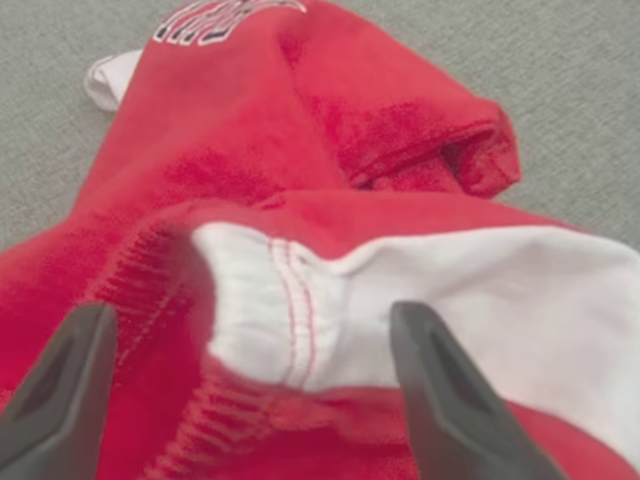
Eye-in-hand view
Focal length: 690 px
> Tell me: the point at (28,73) or the point at (323,277), which is nearer the camera?
the point at (323,277)
> how far is the point at (183,58) from the point at (529,58) in real life
Don't use digits.
fourteen centimetres
> Distance from camera to the point at (529,58) minus distance to the point at (371,27): what is it? Don't use digits.
seven centimetres
> need distance the point at (28,73) to the point at (233,257)
Don't use digits.
nineteen centimetres
> So how far away from us is the point at (183,58) in this picture? Don't use digits.
sixteen centimetres
> How far is the point at (371,27) located from the point at (323,277)? Don't use digits.
ten centimetres
